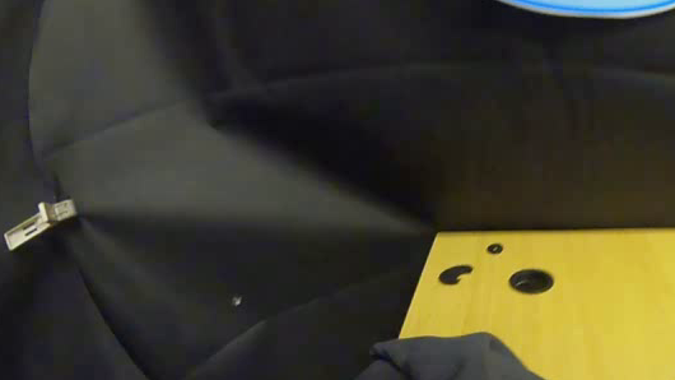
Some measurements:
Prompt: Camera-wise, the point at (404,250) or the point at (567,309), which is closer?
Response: the point at (567,309)

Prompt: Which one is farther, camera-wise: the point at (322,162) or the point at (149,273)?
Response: the point at (322,162)

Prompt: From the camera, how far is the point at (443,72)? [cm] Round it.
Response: roughly 42 cm

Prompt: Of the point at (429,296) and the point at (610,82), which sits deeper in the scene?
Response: the point at (429,296)

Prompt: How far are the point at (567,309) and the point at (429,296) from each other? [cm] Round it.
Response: roughly 17 cm

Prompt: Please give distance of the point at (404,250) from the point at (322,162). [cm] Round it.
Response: roughly 20 cm

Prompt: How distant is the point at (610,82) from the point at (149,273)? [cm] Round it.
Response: roughly 59 cm

